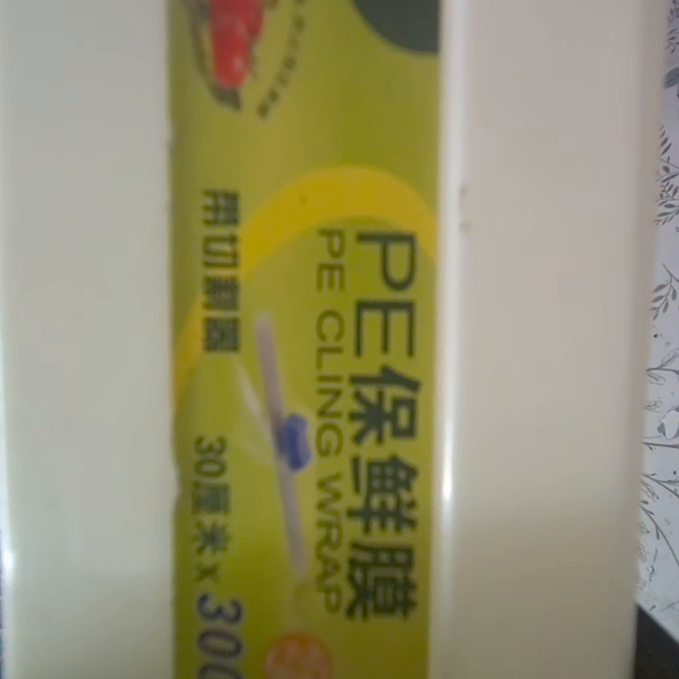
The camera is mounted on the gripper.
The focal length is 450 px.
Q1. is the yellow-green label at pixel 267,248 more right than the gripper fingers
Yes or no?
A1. no

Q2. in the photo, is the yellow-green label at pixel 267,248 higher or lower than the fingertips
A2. higher

